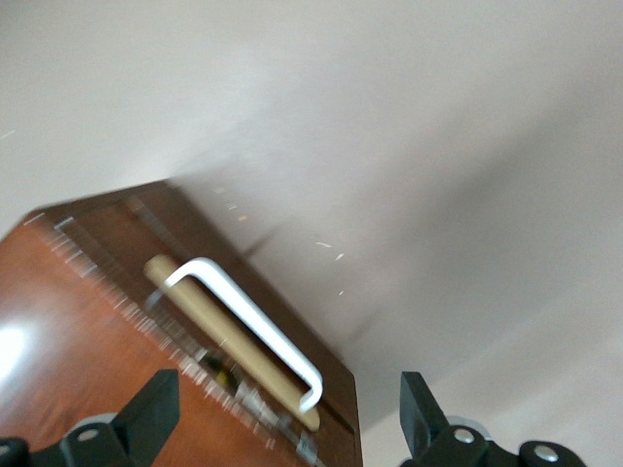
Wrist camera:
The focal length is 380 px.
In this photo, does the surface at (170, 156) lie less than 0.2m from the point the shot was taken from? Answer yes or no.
No
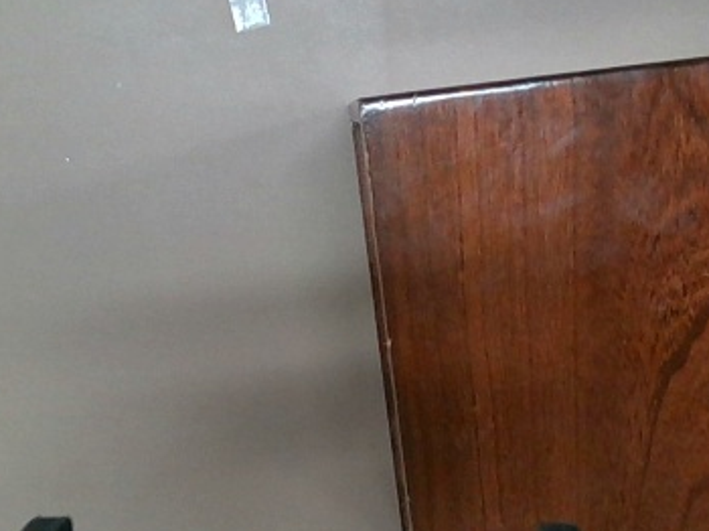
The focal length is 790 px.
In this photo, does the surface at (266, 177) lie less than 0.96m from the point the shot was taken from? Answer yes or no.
Yes
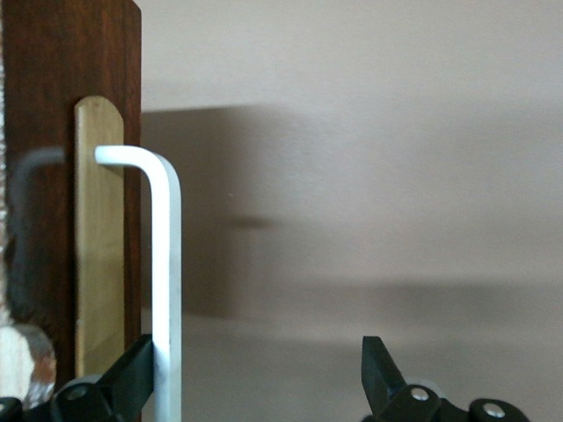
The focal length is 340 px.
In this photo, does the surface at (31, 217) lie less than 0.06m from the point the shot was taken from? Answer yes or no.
No
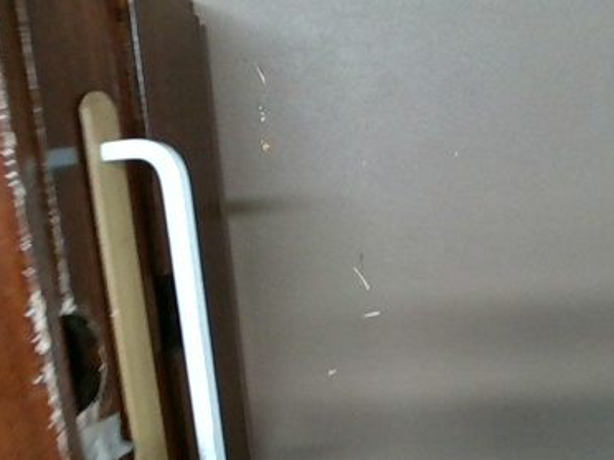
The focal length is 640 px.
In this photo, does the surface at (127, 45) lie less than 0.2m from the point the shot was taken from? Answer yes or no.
No
